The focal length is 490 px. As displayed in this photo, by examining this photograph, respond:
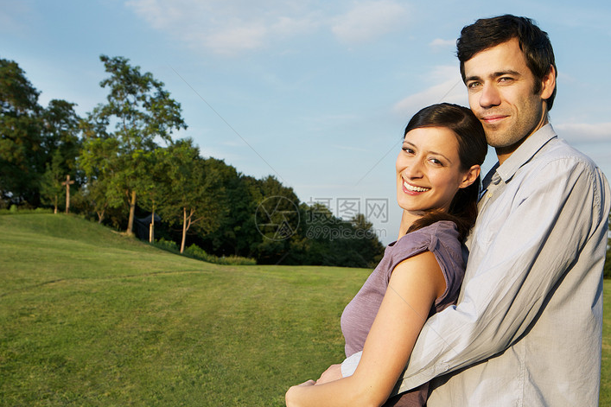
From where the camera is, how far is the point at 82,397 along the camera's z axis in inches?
205

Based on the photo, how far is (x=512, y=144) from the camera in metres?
1.95

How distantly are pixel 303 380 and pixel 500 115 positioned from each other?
5.02 metres

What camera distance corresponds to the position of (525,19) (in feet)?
6.44

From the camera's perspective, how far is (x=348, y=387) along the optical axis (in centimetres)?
154

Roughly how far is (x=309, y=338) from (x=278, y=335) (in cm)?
51

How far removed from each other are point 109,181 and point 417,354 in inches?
1231

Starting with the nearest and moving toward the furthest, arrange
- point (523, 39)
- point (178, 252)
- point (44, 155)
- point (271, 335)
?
point (523, 39) → point (271, 335) → point (178, 252) → point (44, 155)

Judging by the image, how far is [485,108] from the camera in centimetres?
192

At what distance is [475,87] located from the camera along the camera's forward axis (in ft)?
6.62

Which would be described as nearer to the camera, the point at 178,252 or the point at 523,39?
the point at 523,39

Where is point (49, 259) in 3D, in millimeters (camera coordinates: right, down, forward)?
(-6649, 1471, 13049)

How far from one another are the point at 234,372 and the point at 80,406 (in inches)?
73.2

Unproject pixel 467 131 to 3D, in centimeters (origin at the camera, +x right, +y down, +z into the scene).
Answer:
(63, -28, 191)

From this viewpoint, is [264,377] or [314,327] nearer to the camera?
[264,377]

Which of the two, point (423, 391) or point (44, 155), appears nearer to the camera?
point (423, 391)

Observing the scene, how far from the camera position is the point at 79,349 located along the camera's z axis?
6521 millimetres

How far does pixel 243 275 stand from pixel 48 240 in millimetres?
8930

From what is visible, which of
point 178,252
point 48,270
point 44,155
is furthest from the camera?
point 44,155

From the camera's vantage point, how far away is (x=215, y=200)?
35988 millimetres

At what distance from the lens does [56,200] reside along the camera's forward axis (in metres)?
37.9

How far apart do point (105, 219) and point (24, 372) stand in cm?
3758

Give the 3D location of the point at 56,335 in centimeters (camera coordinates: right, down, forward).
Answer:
(-344, 183, 689)
